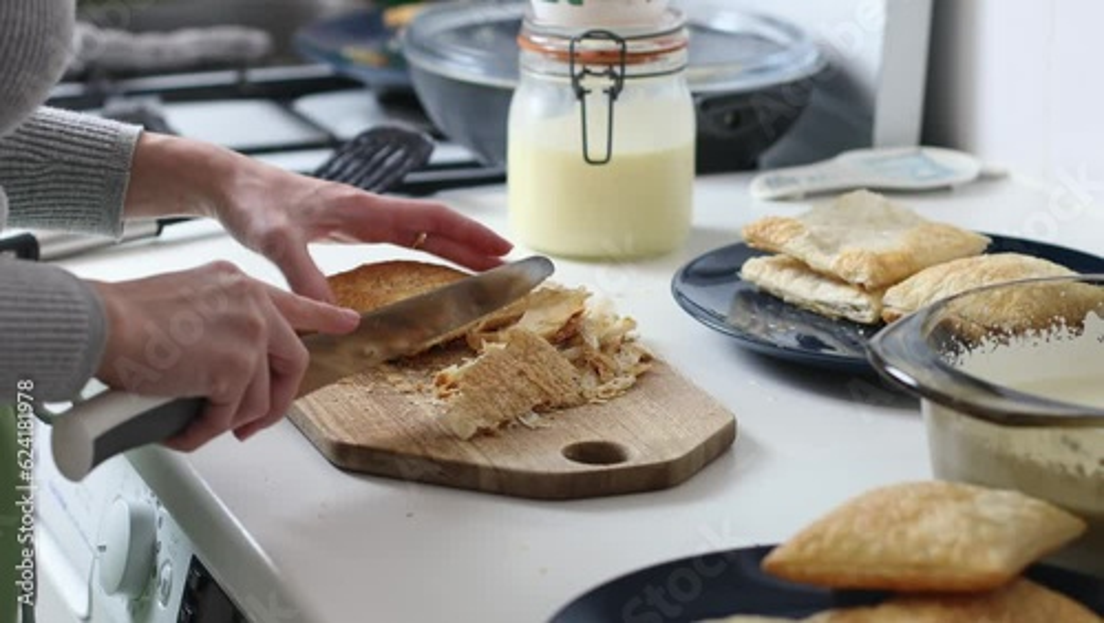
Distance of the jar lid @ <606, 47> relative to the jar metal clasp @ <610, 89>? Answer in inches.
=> That's roughly 1.0 in.
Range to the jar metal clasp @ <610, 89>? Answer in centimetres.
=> About 162.2 cm from the camera.
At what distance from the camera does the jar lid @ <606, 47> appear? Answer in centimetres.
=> Around 162.2 cm.
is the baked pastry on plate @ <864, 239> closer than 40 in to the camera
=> No
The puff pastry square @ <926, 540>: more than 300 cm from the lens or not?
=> No
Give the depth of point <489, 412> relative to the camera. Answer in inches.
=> The depth is 54.1 in.
